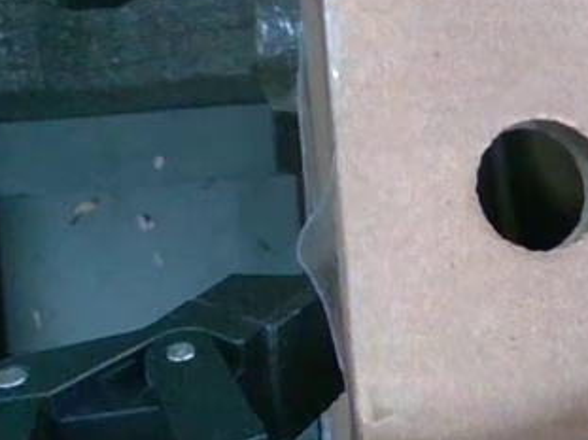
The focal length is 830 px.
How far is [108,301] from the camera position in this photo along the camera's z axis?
1.579 ft

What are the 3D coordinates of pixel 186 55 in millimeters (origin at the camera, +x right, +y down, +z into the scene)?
(-47, -75, 391)

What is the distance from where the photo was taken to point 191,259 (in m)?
0.479

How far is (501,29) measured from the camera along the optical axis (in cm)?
11.4

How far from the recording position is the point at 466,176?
11.3cm

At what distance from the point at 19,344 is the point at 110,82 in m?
0.170

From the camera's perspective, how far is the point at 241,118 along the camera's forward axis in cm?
45.2

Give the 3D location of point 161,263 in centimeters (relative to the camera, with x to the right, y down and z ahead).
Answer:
(-7.1, 2.4, 48.0)

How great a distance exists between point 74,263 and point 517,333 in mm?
398

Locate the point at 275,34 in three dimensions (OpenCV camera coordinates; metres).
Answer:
(-0.007, -0.081, 0.367)

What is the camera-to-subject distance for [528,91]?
0.113 meters

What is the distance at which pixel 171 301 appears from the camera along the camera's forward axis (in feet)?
1.574

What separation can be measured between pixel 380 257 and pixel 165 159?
35.3 cm

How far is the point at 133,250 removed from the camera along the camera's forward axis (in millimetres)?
480

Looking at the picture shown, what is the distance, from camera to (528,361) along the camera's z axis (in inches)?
4.37
